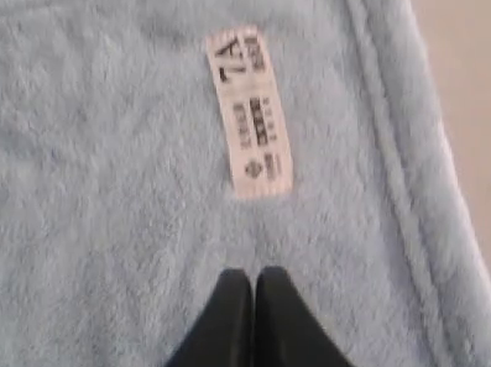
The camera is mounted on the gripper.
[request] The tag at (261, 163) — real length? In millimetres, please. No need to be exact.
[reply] 61
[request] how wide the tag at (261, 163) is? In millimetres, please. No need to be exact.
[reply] 20
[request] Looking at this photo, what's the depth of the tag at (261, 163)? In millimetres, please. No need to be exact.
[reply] 200
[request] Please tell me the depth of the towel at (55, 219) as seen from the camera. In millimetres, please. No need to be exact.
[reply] 200
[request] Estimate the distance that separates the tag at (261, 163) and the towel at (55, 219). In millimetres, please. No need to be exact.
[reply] 70
